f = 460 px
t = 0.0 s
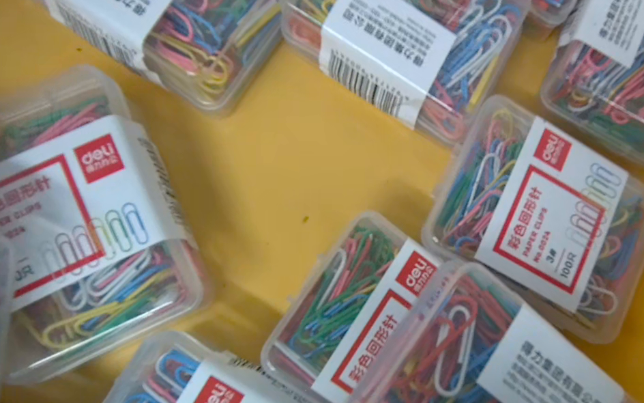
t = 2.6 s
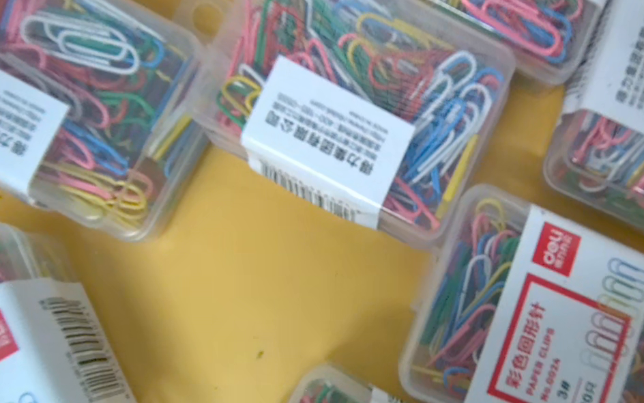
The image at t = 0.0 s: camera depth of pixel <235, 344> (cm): 15
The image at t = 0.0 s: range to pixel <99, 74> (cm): 15
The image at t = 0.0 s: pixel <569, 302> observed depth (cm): 12
